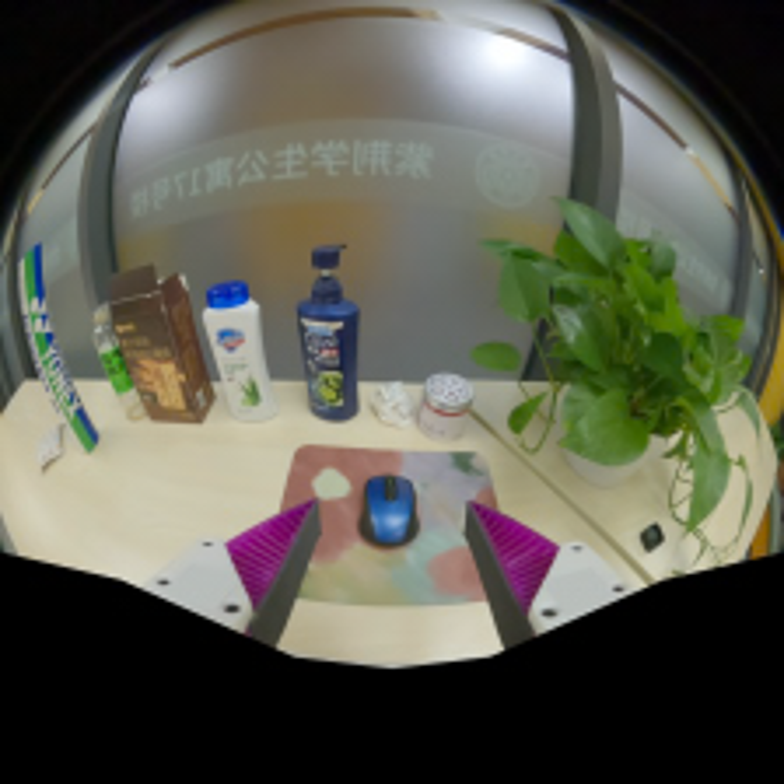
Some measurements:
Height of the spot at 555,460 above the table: 0 mm
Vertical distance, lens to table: 316 mm
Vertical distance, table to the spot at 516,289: 218 mm
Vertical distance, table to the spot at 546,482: 0 mm
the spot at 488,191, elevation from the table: 331 mm
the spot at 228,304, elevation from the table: 187 mm
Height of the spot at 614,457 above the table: 170 mm
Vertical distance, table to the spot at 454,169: 358 mm
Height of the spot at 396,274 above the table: 161 mm
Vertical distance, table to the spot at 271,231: 242 mm
